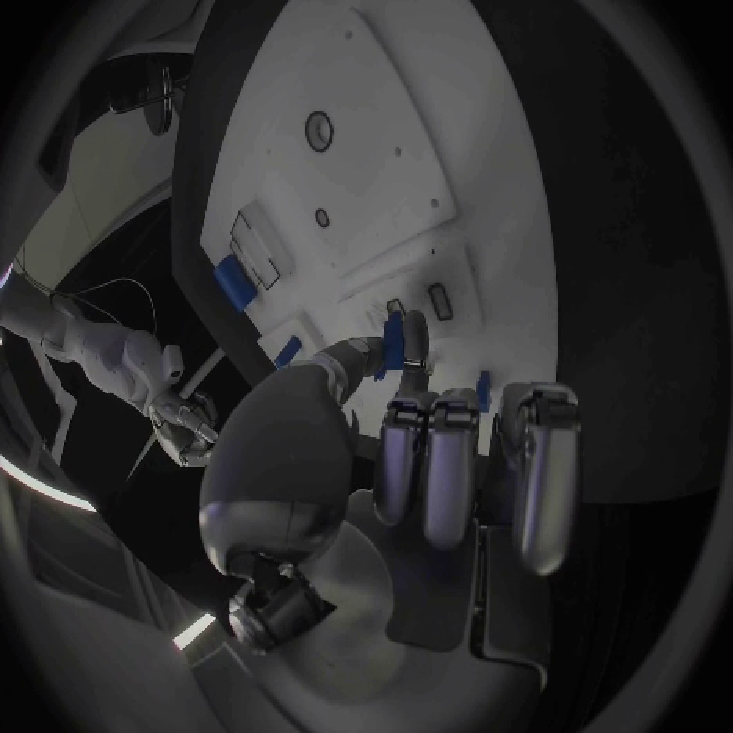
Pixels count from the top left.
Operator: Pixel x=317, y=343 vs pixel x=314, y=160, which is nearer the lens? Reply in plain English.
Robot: Measured from the camera, the closer of pixel x=317, y=343 and pixel x=314, y=160 is pixel x=314, y=160.
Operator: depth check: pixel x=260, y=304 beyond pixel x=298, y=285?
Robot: Yes
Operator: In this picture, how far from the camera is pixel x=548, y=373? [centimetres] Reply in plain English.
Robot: Looking through the camera, pixel x=548, y=373 is about 13.2 centimetres away.
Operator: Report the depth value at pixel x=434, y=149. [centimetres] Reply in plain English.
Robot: The depth of pixel x=434, y=149 is 8.8 centimetres.
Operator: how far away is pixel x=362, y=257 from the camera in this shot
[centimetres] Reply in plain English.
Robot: In camera coordinates, pixel x=362, y=257 has a depth of 15.1 centimetres.
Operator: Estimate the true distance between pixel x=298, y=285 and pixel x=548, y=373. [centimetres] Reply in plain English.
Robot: In the real scene, pixel x=298, y=285 and pixel x=548, y=373 are separated by 24.5 centimetres, point to point.
